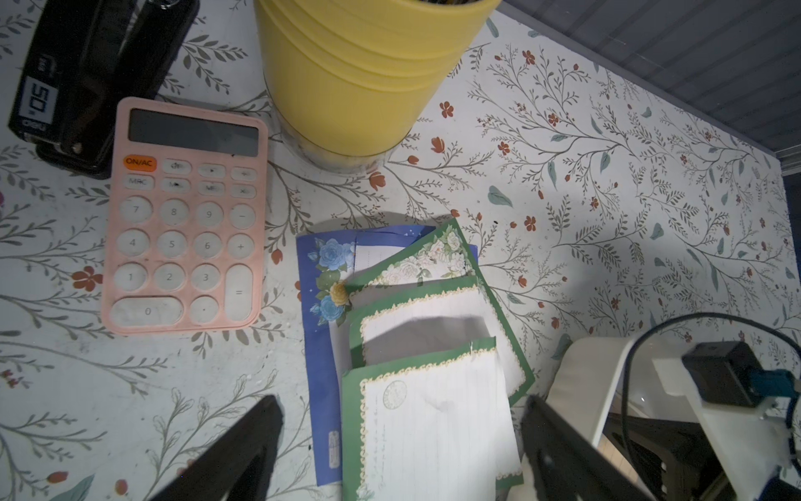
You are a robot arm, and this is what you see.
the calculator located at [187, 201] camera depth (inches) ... 7
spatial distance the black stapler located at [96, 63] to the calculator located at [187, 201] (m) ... 0.08
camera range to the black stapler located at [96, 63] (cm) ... 16
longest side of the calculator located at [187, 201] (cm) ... 14
